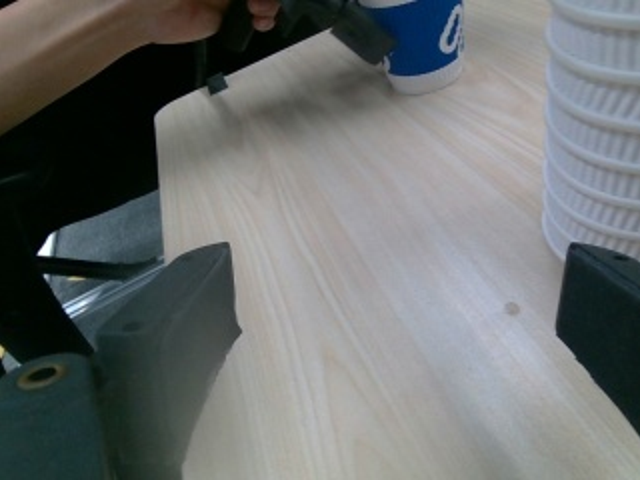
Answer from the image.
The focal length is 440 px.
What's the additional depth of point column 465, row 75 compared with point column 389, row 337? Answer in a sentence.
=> Point column 465, row 75 is farther from the camera than point column 389, row 337 by 5.1 in.
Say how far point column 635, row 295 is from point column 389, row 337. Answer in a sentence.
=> As the crow flies, point column 635, row 295 to point column 389, row 337 is 4.9 in.
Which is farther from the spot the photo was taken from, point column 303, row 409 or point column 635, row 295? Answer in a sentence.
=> Checking point column 303, row 409 against point column 635, row 295, the farther from the camera turns out to be point column 303, row 409.
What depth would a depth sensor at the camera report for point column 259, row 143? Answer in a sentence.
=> Point column 259, row 143 has a depth from the camera of 13.7 in.
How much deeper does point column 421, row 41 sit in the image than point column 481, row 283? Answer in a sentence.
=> Compared with point column 481, row 283, point column 421, row 41 is farther from the lens by 4.0 in.
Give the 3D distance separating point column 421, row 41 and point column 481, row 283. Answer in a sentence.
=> The segment joining point column 421, row 41 and point column 481, row 283 has a length of 7.3 in.
